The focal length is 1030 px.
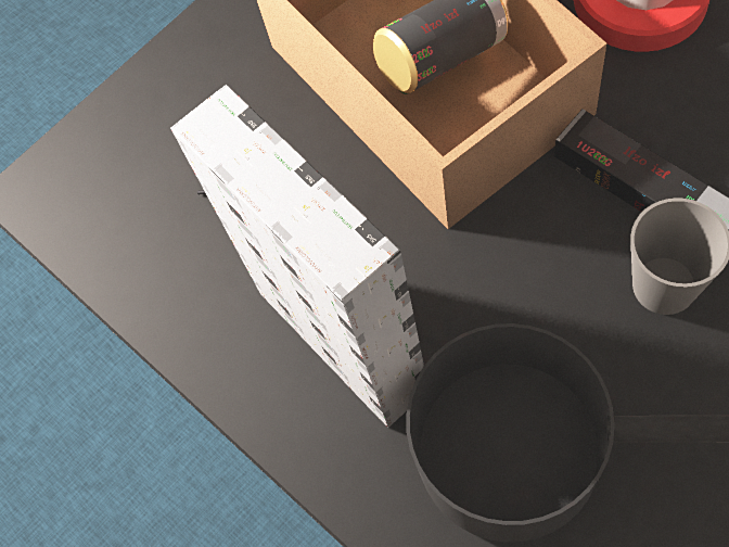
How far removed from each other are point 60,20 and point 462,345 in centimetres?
171.2

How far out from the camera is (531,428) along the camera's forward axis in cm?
93.0

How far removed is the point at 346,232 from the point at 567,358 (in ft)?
0.947

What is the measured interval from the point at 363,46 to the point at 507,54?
15.6cm

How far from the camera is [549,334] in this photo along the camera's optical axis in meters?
0.869

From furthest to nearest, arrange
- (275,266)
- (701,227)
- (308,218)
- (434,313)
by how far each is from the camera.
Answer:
(434,313) → (701,227) → (275,266) → (308,218)

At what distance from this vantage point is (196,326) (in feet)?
3.333

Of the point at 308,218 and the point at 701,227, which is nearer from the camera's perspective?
the point at 308,218

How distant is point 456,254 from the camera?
1014 mm

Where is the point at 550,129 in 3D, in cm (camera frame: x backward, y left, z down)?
(-101.2, -18.3, -14.2)

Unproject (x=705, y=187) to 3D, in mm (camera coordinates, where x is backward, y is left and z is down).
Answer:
(-973, -325, -82)

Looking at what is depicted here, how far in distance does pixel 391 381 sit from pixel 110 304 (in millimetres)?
332

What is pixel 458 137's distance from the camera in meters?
1.064

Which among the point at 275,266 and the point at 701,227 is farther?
the point at 701,227

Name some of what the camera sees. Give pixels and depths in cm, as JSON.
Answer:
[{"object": "can", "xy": [437, 39], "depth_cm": 96.1}, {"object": "box", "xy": [308, 251], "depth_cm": 68.9}, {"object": "cup", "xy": [676, 253], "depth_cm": 97.0}]

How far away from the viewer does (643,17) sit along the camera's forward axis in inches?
41.70

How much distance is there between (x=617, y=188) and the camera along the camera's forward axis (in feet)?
3.293

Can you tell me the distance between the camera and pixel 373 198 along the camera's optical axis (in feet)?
3.446
